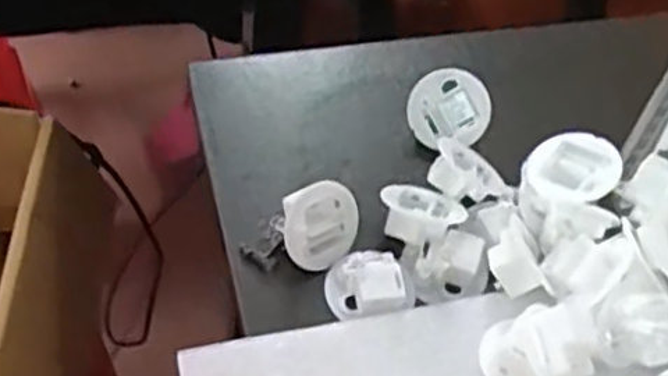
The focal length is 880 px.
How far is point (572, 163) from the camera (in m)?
0.325
